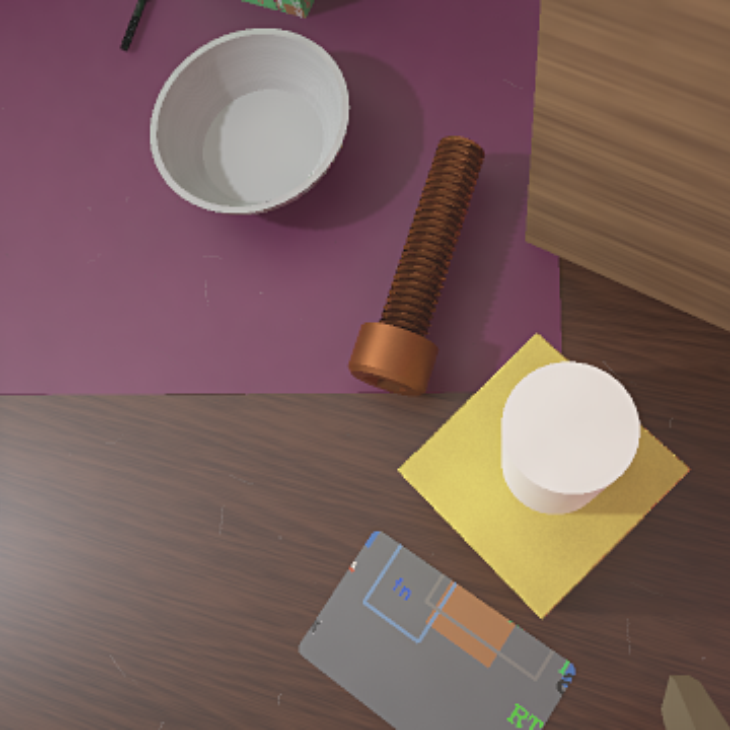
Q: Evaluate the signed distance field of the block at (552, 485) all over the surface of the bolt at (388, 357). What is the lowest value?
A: 2.2 centimeters
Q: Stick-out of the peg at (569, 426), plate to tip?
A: 6.2 centimeters
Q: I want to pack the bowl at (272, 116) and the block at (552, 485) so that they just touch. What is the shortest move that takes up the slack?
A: 11.0 centimeters
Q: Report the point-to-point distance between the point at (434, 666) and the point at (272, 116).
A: 23.5 centimeters
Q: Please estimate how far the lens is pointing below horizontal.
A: 72 deg
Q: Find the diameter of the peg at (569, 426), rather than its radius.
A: 3.0 centimeters
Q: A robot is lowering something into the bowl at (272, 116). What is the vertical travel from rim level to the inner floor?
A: 2.1 centimeters
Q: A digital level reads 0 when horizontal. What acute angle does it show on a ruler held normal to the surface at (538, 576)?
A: 90 deg
